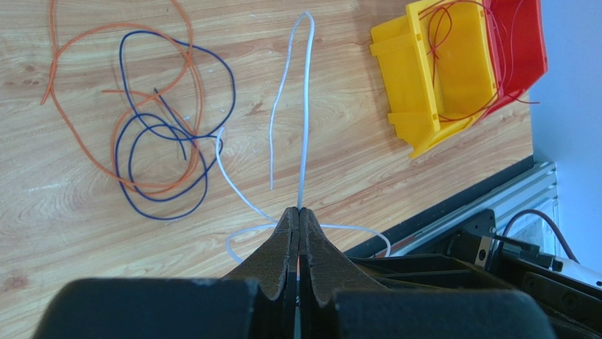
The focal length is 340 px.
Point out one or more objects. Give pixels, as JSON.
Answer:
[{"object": "dark blue cable", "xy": [162, 219]}, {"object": "orange cable", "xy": [54, 64]}, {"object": "white cable", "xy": [306, 123]}]

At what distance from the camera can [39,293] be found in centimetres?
29.2

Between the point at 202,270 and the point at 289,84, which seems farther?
the point at 289,84

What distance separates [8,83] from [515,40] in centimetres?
59.8

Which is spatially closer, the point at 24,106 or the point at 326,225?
the point at 24,106

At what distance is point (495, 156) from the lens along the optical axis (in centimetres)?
57.6

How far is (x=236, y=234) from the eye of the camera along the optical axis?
372mm

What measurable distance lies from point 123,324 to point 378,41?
438 mm

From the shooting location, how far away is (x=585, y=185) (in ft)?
2.095

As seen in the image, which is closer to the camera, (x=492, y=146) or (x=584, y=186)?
(x=492, y=146)

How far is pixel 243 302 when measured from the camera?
32mm

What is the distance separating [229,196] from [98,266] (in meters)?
0.136

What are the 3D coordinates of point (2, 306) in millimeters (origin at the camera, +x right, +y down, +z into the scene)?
(-248, 114, 281)

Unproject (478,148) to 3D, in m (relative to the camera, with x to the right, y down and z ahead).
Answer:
(0.287, -0.034, 0.551)

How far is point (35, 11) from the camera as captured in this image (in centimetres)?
27.2

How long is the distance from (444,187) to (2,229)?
0.525m

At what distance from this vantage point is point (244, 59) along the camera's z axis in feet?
1.167

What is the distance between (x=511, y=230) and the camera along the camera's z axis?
0.603 m
